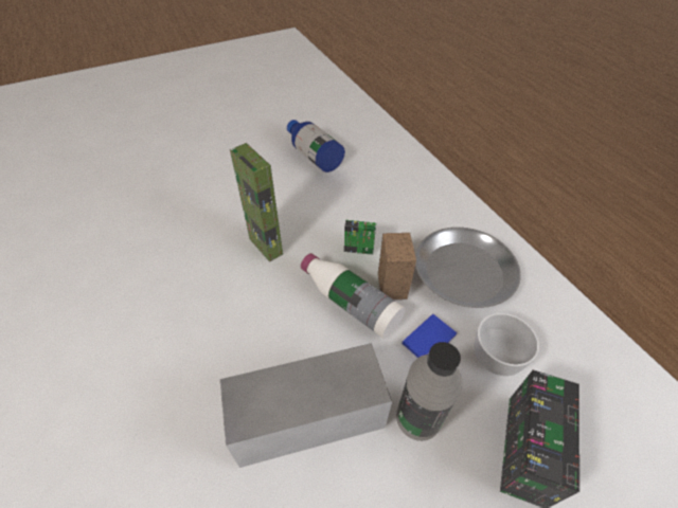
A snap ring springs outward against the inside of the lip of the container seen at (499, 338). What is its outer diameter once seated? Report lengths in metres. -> Approximately 0.073 m.
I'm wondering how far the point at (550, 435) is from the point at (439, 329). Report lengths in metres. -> Approximately 0.198 m.
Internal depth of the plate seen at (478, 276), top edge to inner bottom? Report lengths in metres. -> Approximately 0.017 m.
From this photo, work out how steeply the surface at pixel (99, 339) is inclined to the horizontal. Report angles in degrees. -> Approximately 0 deg.
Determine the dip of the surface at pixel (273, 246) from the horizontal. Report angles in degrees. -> Approximately 90 deg.
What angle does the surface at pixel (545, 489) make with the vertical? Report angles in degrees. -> Approximately 0 deg.
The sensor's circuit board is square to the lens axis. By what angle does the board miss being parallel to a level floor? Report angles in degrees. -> Approximately 41 deg.
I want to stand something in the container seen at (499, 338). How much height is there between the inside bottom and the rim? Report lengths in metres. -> Approximately 0.033 m.
